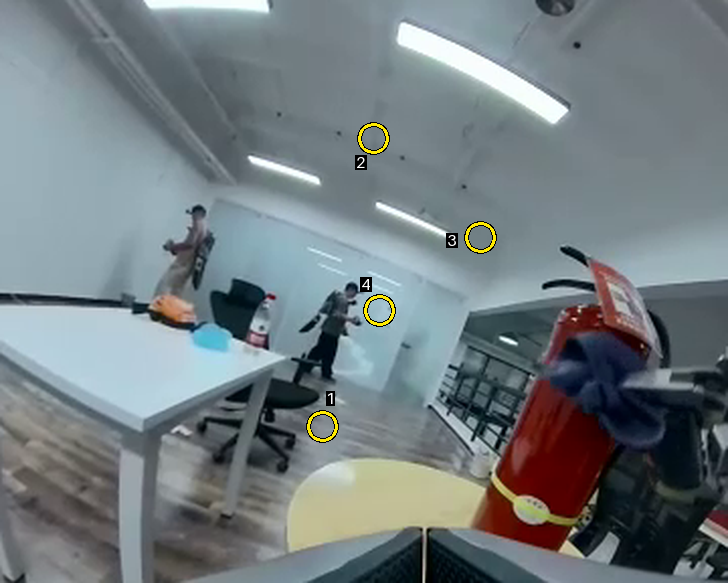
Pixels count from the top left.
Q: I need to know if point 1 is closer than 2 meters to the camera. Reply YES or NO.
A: NO
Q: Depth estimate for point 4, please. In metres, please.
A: The depth is 5.43 meters.
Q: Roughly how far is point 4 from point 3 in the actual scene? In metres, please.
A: It comes to 2.32 meters.
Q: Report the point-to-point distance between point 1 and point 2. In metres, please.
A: Somewhere around 4.26 meters.
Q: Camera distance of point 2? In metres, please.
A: Looks like 4.84 meters.
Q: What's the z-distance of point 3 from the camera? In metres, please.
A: Somewhere near 5.53 meters.
